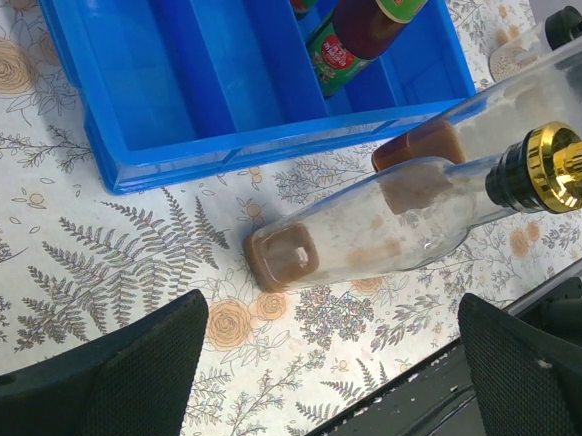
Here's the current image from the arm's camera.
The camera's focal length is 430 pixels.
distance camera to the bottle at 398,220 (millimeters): 219
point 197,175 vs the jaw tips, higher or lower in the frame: higher
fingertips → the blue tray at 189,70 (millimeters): 271
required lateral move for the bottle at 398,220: right
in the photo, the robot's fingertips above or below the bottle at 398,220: below
